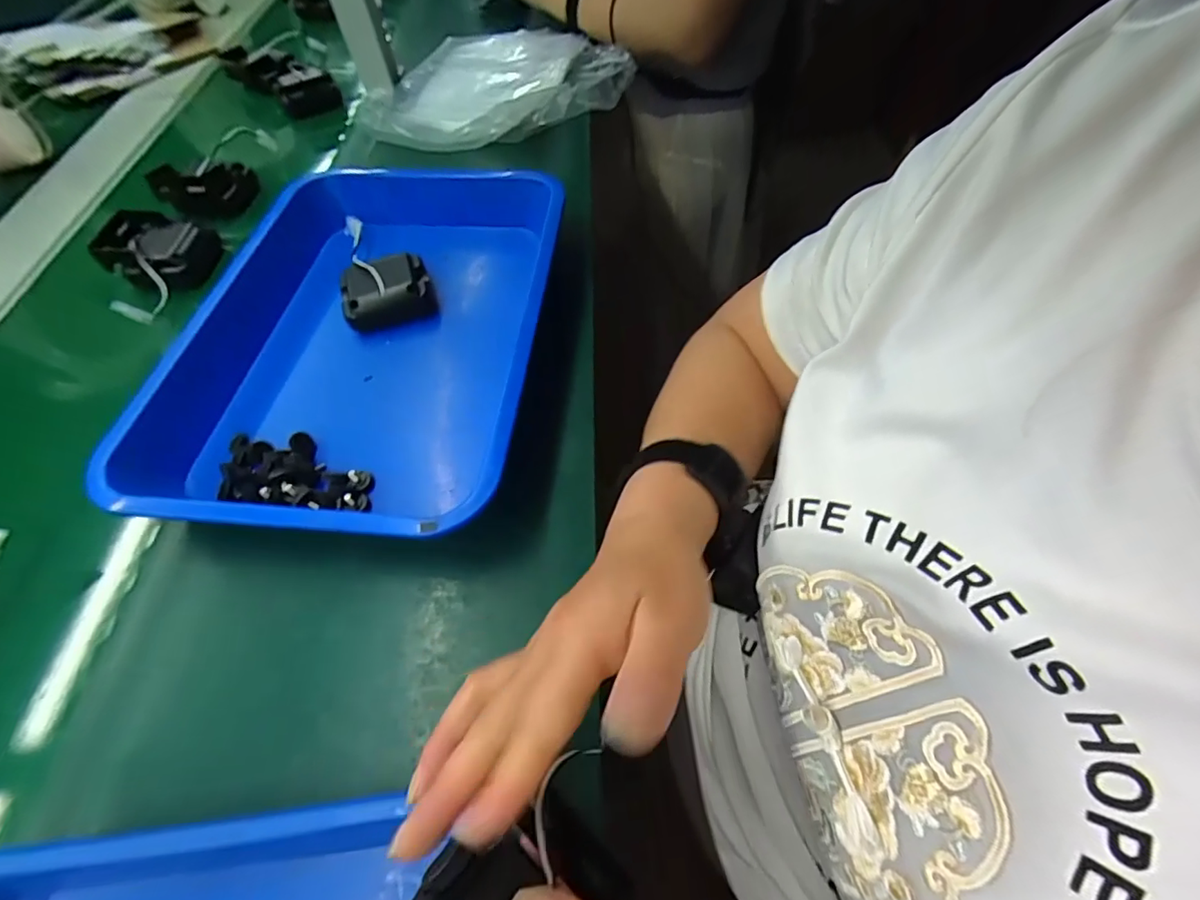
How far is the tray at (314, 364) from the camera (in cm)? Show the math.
Endpoints: (92, 453), (508, 453)
Real size: about 32.8 cm
Apparent size = 508 - 92 = 416 px
Focal length: about 520 px
Distance from the camera = focal length * real size / apparent size = 520 * 32.8 / 416 = 41.0 cm
